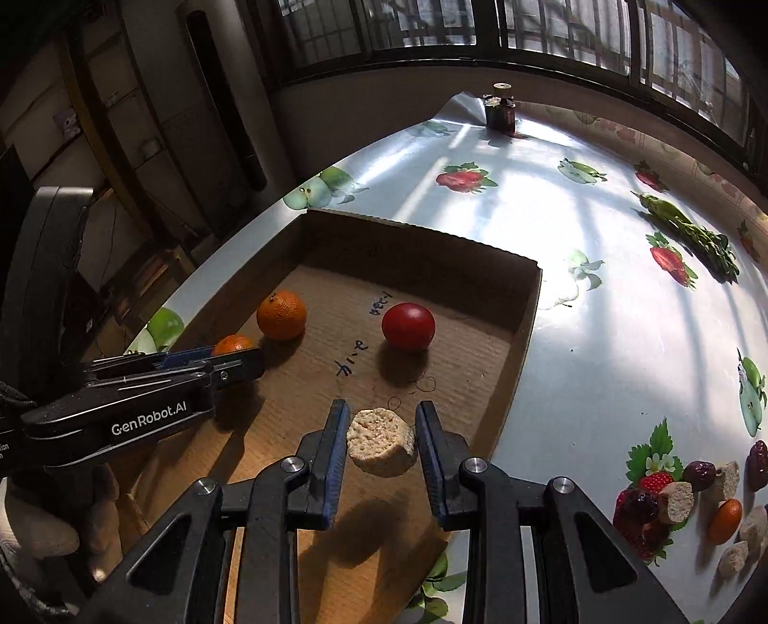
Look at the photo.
Operator: Give me the width of the tomato located at x=408, y=326, please. No need to be exact.
Robot: ~33 mm
Operator: Which sits further from the lens, the resting mandarin located at x=282, y=315 or the beige round chunk located at x=382, y=448?
Robot: the resting mandarin
Operator: Estimate how far from the lens the dark jar located at x=498, y=112 is. No need to be exact.
Robot: ~385 mm
